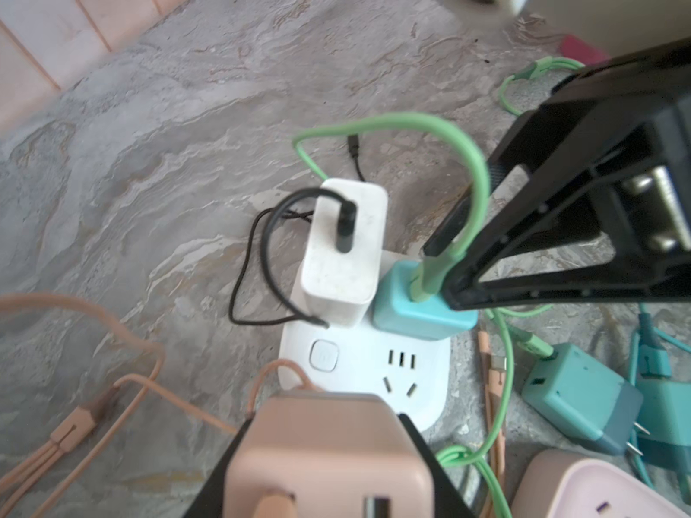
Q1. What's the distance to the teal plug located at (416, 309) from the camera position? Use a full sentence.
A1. From where the picture was taken, the teal plug located at (416, 309) is about 13.1 centimetres away.

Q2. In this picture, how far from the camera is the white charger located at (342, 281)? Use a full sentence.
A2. From where the picture was taken, the white charger located at (342, 281) is about 11.6 centimetres away.

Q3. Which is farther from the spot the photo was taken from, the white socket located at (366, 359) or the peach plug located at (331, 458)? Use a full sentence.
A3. Between the white socket located at (366, 359) and the peach plug located at (331, 458), the more distant from the lens is the white socket.

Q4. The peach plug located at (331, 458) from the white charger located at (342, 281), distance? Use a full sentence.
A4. Measured point to point, the peach plug located at (331, 458) and the white charger located at (342, 281) are 6.6 centimetres apart.

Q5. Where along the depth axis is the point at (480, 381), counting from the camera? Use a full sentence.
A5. The depth of the point at (480, 381) is 19.8 centimetres.

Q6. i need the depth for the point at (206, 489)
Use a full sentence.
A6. Judging by eye, the point at (206, 489) is 6.3 centimetres from the camera.

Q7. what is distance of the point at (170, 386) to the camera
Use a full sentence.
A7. The point at (170, 386) has a depth from the camera of 17.7 centimetres.

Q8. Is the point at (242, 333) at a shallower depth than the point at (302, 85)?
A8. Yes

